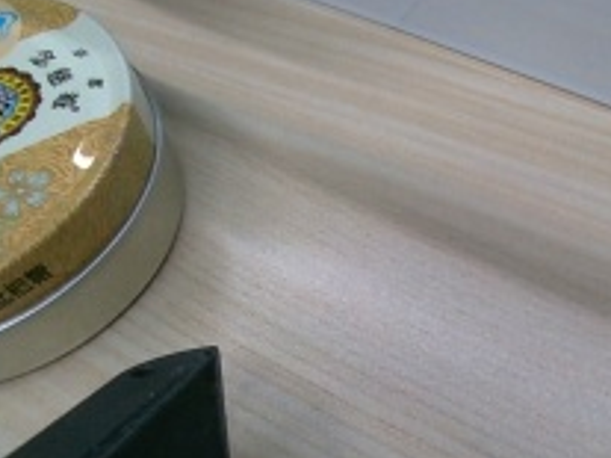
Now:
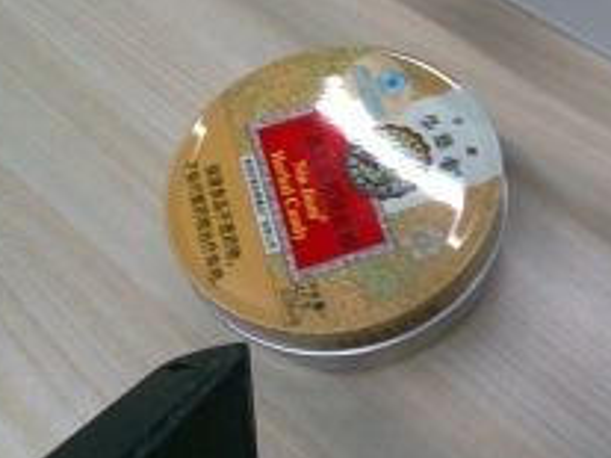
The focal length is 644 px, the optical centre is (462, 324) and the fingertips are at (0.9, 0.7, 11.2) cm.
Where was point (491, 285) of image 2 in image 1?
[174, 255]
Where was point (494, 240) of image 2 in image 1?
[137, 185]
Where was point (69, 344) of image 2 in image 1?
out of view
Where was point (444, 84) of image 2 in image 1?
[64, 16]
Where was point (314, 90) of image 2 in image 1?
out of view
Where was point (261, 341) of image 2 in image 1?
out of view
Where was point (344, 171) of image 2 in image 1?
out of view
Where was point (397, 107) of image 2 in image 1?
[0, 48]
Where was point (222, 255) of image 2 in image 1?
out of view
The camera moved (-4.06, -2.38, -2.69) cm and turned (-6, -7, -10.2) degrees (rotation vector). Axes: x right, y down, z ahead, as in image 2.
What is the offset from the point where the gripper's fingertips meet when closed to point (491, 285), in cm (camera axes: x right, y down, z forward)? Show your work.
Same point in image 1: (174, 255)
Lens distortion: small
Corrected for the turn = (174, 255) rotated by (6, 7, 10.2) degrees = (281, 148)
Shift in x = 281 − 491 = -210 px
Pixels from centre = 281 − 462 = -181 px
Depth = (focal length × move right − pixels from centre × move ahead) / shift = (644 × (-4.06) − (-181) × (-2.69)) / (-210) = (-2614.64 − 486.89) / (-210) = -3101.53 / (-210) = 14.8 cm
Right of the camera = (x − centre x) × depth / focal length = (491 − 462) × 14.8 / 644 = 0.7 cm
Down from the camera = (y − centre y) × depth / focal length = (285 − 324) × 14.8 / 644 = -0.9 cm
Offset = (right, down, depth) − fingertips = (0.7, -0.9, 14.8) − (0.9, 0.7, 11.2) = (-0.2, -1.6, 3.6) cm
Would closing now pinch that exact spot? no
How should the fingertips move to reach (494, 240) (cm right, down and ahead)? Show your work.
Same point in image 1: (137, 185)
Lens distortion: small
Corrected for the turn = (137, 185) rotated by (6, 7, 10.2) degrees = (256, 73)
Shift in x = 256 − 494 = -238 px
Pixels from centre = 256 − 462 = -206 px
Depth = (focal length × move right − pixels from centre × move ahead) / shift = (644 × (-4.06) − (-206) × (-2.69)) / (-238) = (-2614.64 − 554.14) / (-238) = -3168.78 / (-238) = 13.3 cm
Right of the camera = (x − centre x) × depth / focal length = (494 − 462) × 13.3 / 644 = 0.7 cm
Down from the camera = (y − centre y) × depth / focal length = (240 − 324) × 13.3 / 644 = -1.7 cm
Offset = (right, down, depth) − fingertips = (0.7, -1.7, 13.3) − (0.9, 0.7, 11.2) = (-0.2, -2.4, 2.1) cm
Would closing now pinch that exact spot? no
